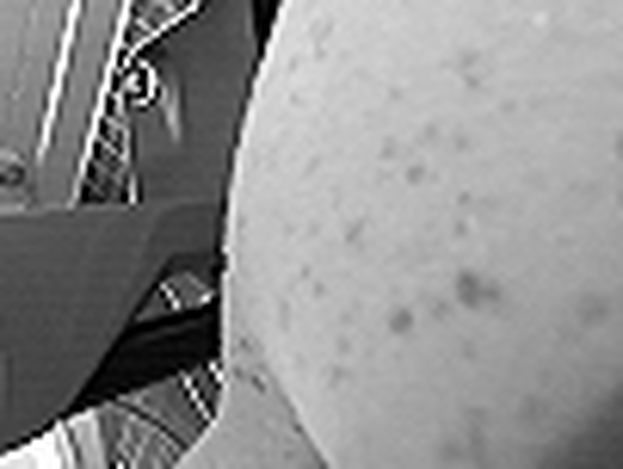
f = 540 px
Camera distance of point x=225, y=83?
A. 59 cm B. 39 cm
A. 59 cm
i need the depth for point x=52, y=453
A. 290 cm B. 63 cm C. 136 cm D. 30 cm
B. 63 cm
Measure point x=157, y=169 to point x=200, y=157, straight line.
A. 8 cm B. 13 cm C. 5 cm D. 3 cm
A. 8 cm
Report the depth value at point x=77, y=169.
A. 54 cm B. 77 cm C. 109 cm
C. 109 cm
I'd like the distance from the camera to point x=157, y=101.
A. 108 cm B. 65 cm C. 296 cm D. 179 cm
B. 65 cm
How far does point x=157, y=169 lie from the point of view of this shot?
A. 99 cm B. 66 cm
B. 66 cm
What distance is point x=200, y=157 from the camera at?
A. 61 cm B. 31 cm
A. 61 cm
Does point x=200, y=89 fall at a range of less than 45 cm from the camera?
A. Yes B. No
B. No
